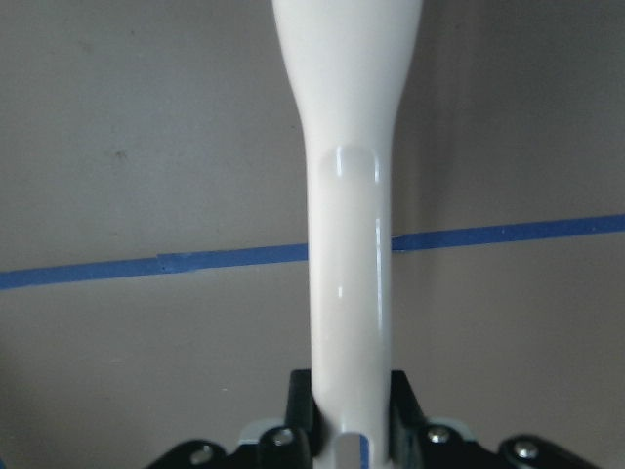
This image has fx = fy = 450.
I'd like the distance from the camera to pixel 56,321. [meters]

0.239 m

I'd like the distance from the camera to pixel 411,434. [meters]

0.118 m

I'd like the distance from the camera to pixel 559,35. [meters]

0.186 m

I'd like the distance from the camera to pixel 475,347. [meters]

0.261 m

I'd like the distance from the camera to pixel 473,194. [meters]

0.217 m

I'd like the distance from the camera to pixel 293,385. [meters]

0.146 m

